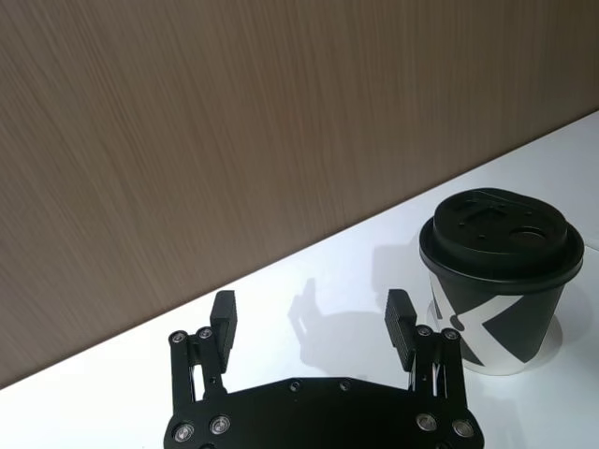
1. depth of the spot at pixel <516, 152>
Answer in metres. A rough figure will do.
0.54 metres.
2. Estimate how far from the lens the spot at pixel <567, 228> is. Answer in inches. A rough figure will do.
8 inches.
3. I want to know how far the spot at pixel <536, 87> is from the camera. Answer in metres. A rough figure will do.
0.50 metres.
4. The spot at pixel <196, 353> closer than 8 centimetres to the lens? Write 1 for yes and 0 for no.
0
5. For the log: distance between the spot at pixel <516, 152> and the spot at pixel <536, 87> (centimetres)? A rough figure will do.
9 centimetres.
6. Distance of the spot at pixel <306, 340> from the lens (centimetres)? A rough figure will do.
33 centimetres.
